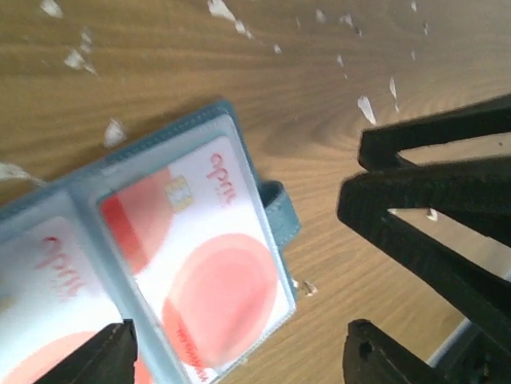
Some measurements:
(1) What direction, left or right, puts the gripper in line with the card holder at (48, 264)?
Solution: left
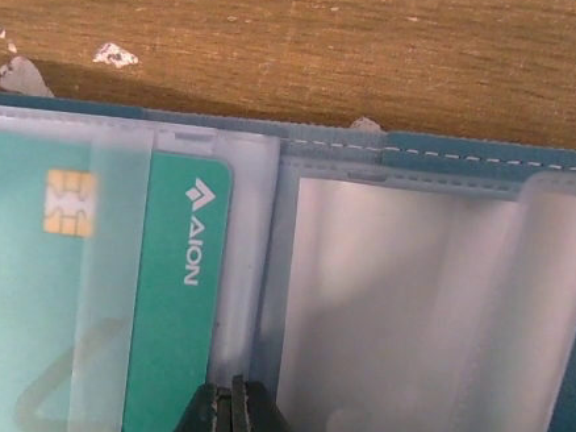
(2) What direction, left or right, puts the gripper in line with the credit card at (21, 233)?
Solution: left
